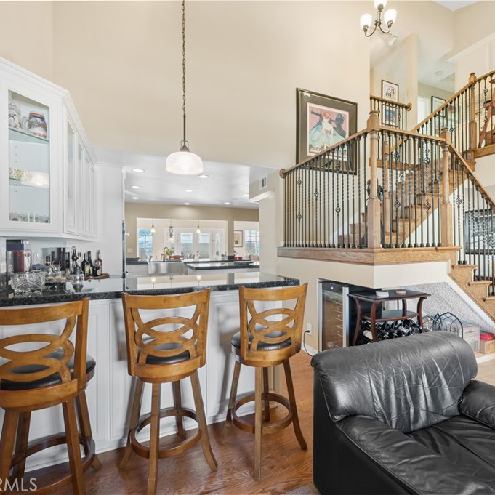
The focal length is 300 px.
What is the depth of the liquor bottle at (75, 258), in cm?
329.1
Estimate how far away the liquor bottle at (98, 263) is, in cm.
372.3
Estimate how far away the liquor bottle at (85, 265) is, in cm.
337.1
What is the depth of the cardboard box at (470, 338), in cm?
387.1
